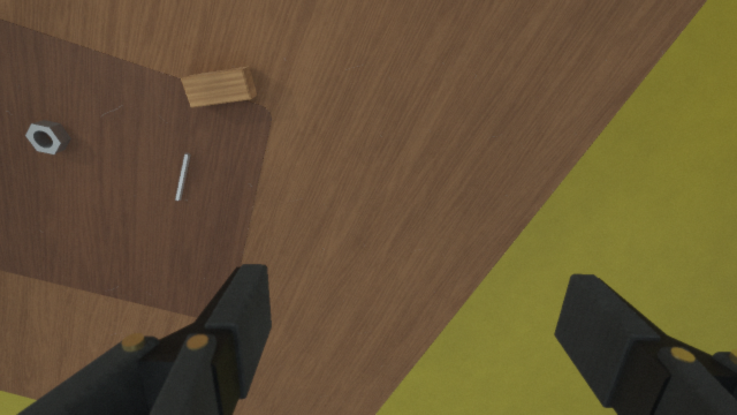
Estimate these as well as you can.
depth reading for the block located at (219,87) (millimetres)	374
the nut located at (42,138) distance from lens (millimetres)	420
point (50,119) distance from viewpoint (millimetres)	416
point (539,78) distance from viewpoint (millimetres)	390
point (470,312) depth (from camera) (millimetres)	1355
